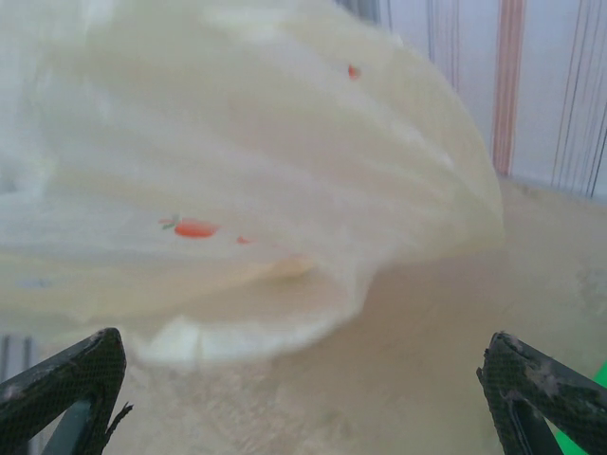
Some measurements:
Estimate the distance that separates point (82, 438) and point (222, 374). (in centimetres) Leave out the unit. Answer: 35.6
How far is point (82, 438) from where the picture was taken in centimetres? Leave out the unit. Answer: 7.7
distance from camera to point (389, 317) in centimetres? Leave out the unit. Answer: 42.2
